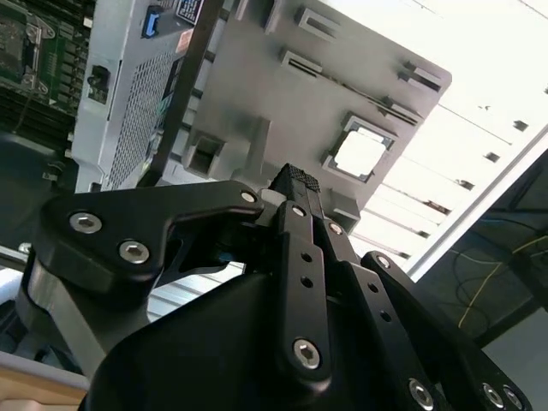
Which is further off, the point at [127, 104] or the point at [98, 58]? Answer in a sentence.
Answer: I think the point at [127, 104].
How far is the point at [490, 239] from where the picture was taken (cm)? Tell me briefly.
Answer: Close to 137.2 cm.
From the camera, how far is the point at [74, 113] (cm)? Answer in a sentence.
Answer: I'd say 34.5 cm.
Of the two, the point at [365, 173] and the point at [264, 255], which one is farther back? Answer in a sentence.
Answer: The point at [365, 173] is deeper.
